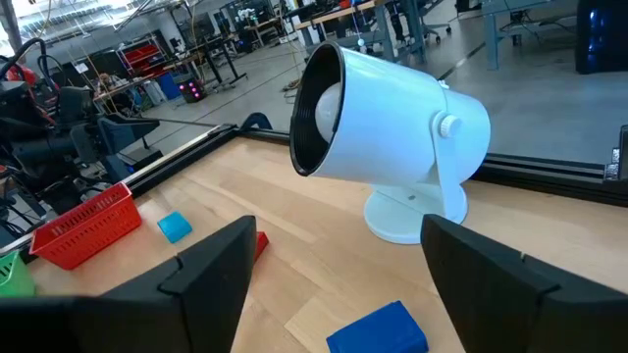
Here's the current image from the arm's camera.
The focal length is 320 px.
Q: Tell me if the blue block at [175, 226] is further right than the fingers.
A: No
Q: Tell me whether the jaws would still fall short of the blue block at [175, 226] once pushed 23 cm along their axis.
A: Yes
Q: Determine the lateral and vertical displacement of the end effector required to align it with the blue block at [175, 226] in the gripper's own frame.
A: Left: 21.1 cm, down: 17.8 cm
